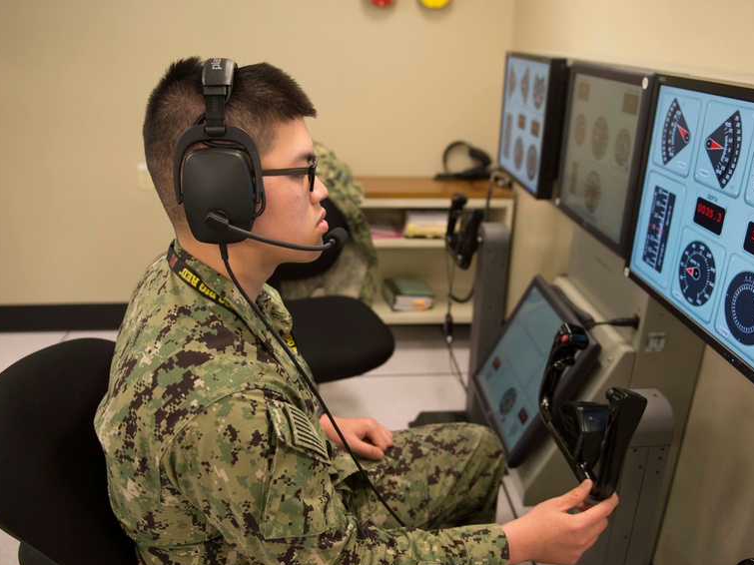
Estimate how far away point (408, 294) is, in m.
3.186
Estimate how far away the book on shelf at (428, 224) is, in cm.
300.6
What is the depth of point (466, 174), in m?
3.172
